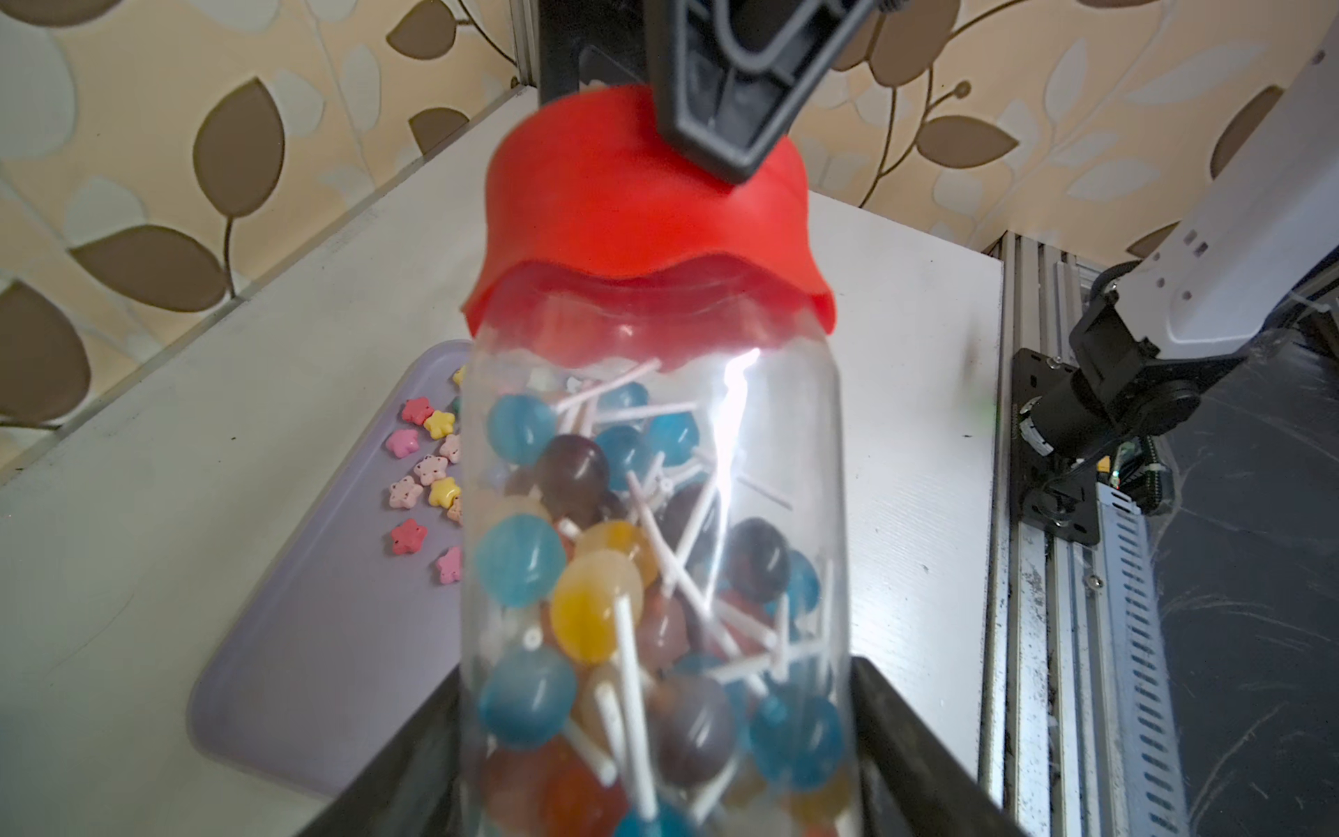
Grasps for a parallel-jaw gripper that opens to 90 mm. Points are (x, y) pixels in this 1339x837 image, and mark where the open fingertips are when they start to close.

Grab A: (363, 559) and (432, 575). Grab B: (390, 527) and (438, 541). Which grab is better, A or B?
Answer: B

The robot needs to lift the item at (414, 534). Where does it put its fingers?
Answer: [[384, 532], [438, 548]]

